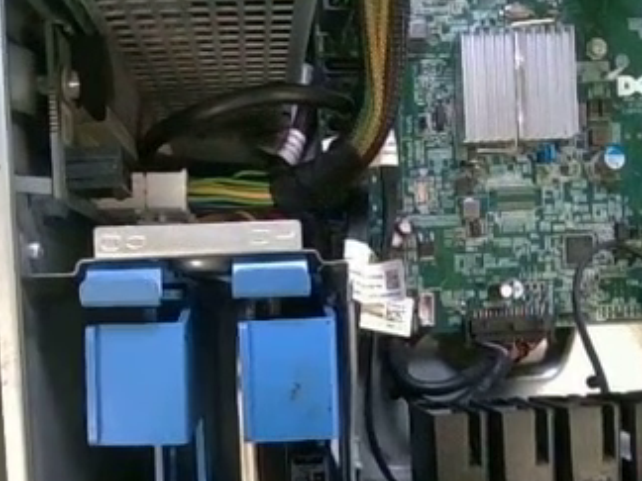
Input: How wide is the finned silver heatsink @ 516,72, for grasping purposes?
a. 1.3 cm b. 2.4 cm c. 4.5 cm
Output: c
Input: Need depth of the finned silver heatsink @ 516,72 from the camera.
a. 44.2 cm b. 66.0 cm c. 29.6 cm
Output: c
